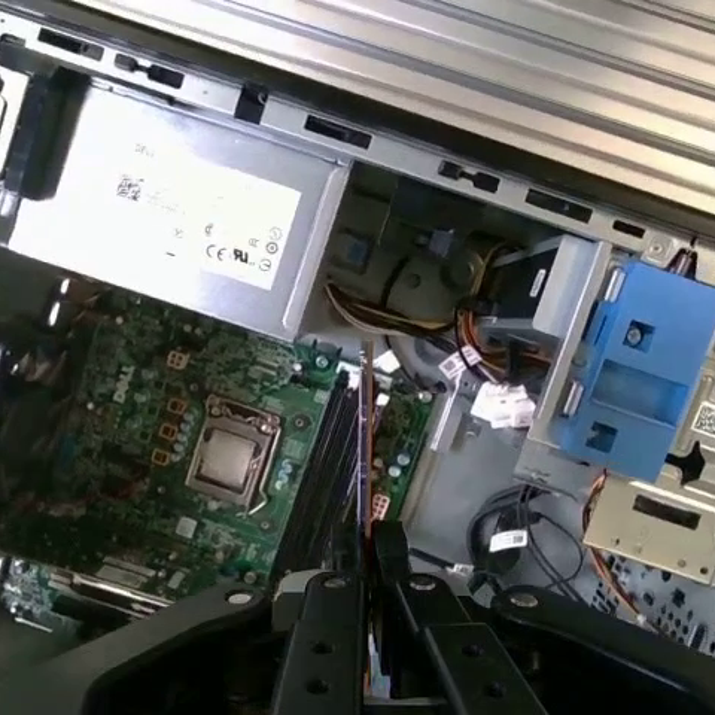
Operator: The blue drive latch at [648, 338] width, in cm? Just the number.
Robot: 4.6
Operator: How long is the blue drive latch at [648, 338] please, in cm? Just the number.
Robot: 8.0
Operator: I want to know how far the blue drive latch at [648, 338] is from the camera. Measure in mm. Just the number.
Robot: 234
